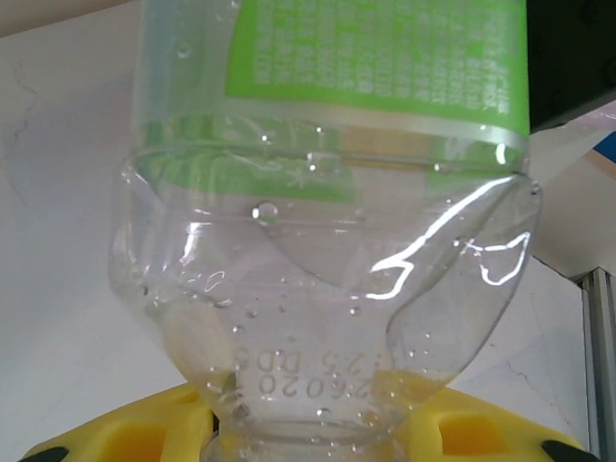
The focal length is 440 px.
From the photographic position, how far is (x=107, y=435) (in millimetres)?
65

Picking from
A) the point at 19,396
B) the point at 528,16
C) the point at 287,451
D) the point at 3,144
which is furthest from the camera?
the point at 3,144

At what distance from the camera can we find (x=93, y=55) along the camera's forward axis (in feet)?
1.577

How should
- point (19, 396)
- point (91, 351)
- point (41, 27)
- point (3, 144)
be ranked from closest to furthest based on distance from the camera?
point (19, 396) → point (91, 351) → point (3, 144) → point (41, 27)

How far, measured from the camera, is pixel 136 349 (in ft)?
0.982

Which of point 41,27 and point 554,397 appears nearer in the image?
point 554,397

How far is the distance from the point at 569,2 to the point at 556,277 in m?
0.526

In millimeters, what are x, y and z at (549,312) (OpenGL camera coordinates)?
(276, -93, -503)

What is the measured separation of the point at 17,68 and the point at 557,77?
1.585ft

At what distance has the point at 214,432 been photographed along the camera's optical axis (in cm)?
7.0

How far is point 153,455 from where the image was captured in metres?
0.060

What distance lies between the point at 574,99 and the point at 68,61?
1.624ft

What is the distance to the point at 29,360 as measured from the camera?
0.269 metres

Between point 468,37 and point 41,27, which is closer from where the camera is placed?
point 468,37

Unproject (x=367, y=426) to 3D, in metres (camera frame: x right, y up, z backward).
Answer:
(0.009, -0.031, -0.069)

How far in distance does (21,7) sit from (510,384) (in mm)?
622

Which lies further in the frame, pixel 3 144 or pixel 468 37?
pixel 3 144

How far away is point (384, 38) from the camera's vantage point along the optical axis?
2.97 inches

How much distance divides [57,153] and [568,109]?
392 millimetres

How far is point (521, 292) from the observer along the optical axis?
0.507m

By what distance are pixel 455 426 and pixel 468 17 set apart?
7.0 centimetres

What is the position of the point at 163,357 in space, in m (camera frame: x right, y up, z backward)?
(-0.102, -0.089, -0.303)

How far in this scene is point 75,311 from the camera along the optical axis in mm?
299
